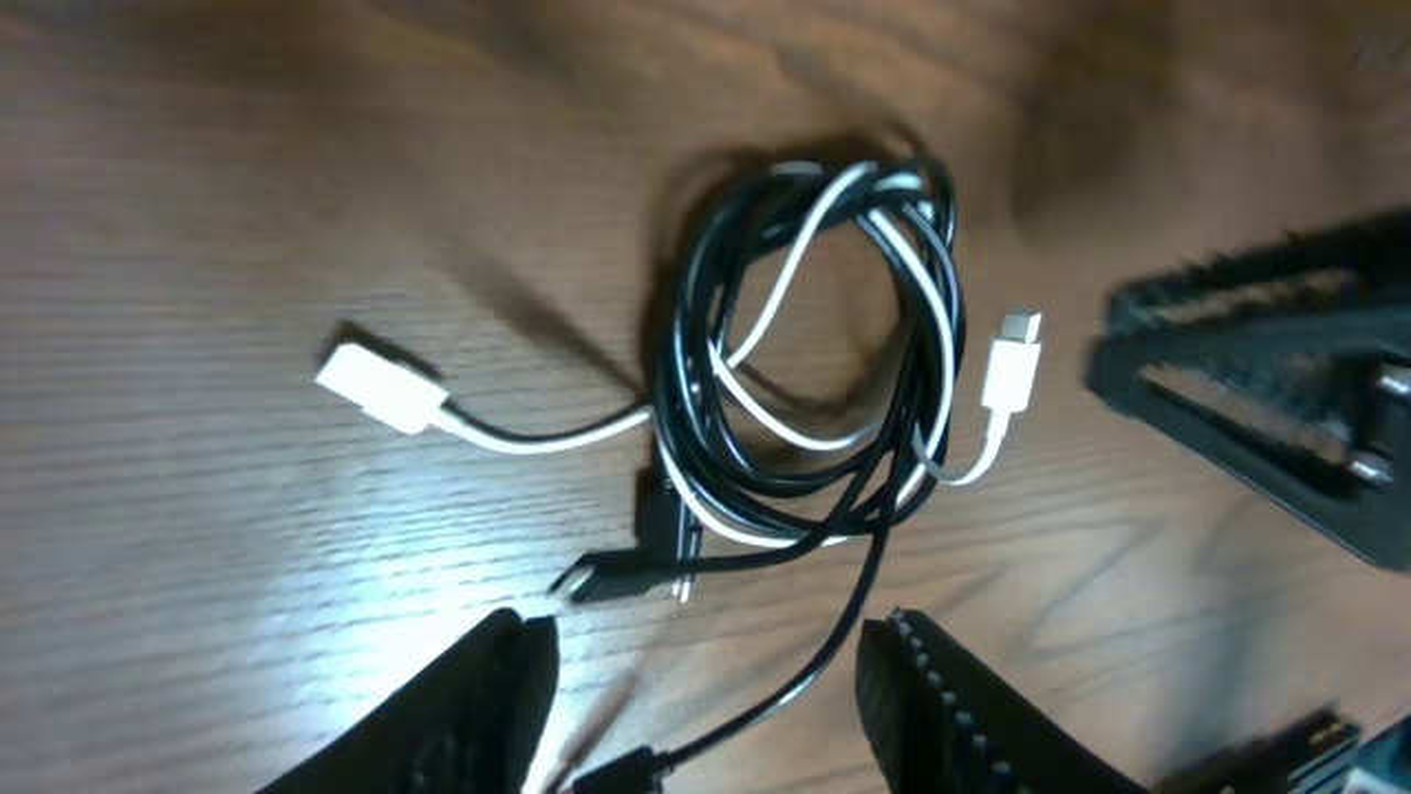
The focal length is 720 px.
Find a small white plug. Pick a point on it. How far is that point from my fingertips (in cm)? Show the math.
Where the fingertips would meet: at (703, 651), depth ≈ 9.5 cm
Small white plug: at (389, 389), depth ≈ 17.6 cm
Ahead = object depth − fingertip depth = 17.6 − 9.5 = 8.1 cm
Right of the fingertips ≈ -7.8 cm
Down from the fingertips ≈ -3.6 cm
Total distance = √(ahead² + right² + down²) = √(8.1² + (-7.8)² + (-3.6)²) = 11.8 cm
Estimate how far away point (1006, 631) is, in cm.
32.1
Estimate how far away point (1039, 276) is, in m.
0.273
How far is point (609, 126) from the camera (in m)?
0.187
